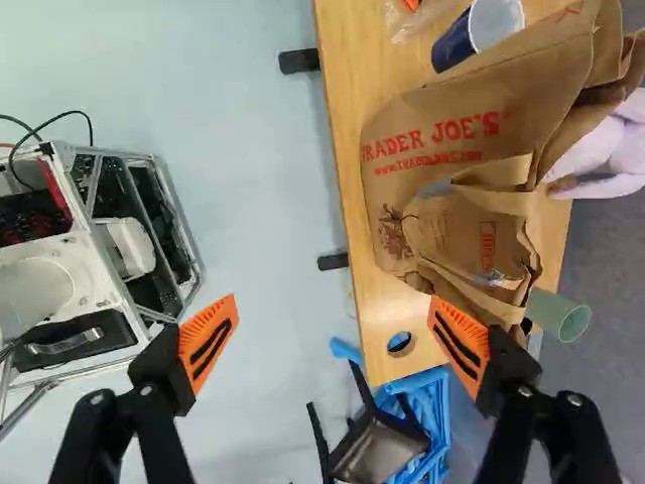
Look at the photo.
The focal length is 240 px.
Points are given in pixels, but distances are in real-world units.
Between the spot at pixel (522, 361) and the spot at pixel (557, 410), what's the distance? They're about 1.6 cm apart.
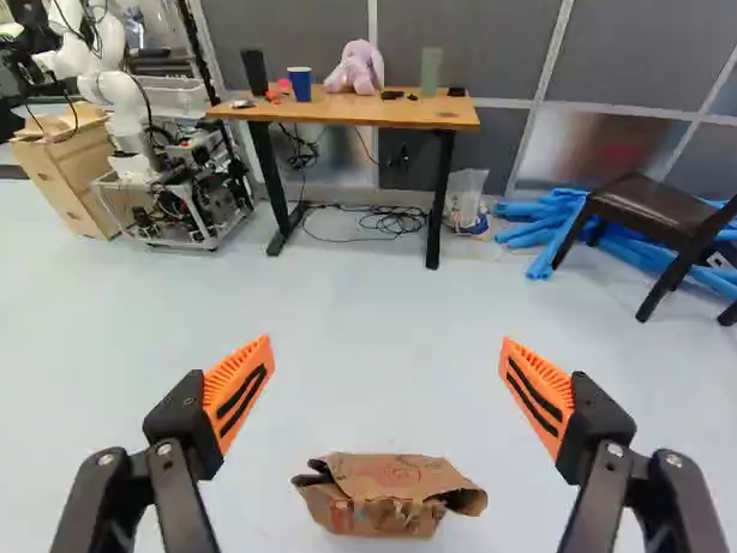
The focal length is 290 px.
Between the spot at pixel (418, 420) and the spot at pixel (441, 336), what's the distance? They're about 33.4 cm apart.
